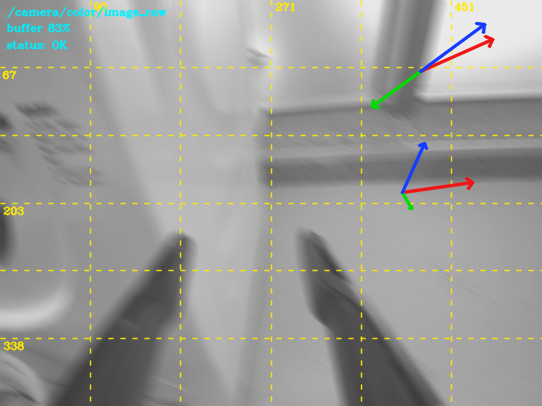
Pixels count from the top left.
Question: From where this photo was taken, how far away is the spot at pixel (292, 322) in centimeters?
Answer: The camera is separated from the spot at pixel (292, 322) by 54.9 cm.

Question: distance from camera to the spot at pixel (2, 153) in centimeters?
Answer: From the viewpoint of this photo, the spot at pixel (2, 153) is 16.7 cm away.

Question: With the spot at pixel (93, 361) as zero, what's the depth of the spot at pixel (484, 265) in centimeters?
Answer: Compared with the spot at pixel (93, 361), the spot at pixel (484, 265) is farther from the lens by 58.1 cm.

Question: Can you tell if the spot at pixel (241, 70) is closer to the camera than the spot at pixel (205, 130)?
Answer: nope

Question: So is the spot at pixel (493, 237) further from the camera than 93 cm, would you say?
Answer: nope

